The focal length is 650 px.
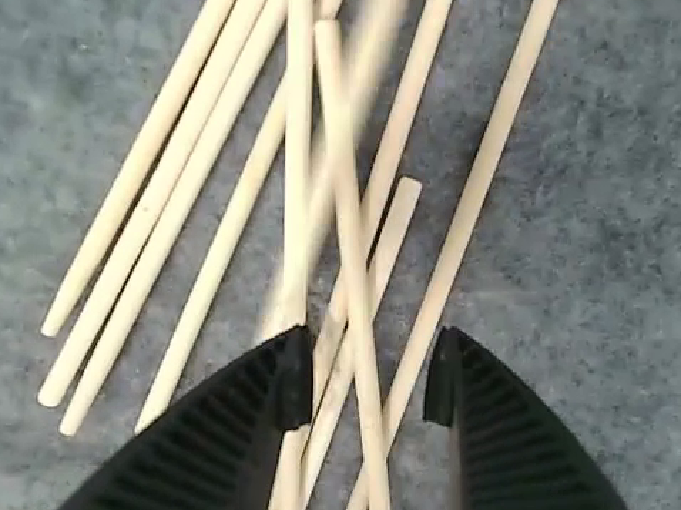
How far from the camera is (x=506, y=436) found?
99mm

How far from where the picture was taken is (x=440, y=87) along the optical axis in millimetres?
164

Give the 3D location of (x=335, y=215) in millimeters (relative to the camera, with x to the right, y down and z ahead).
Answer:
(-1, -10, 171)

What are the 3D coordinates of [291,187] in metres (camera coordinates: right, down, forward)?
(-0.013, -0.017, 0.166)

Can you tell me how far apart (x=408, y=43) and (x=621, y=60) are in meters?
0.056

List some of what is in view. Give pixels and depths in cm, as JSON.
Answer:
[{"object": "chopsticks", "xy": [341, 177], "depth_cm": 16.6}]

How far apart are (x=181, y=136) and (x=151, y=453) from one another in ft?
0.298

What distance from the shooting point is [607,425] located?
0.625ft

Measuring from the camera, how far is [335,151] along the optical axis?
16.4cm

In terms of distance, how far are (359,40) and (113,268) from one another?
8.5 cm

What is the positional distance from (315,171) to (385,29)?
39 millimetres

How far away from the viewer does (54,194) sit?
0.541 feet

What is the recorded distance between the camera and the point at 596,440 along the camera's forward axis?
0.628 ft

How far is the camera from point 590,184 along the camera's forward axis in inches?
6.81

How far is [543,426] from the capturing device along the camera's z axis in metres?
0.102
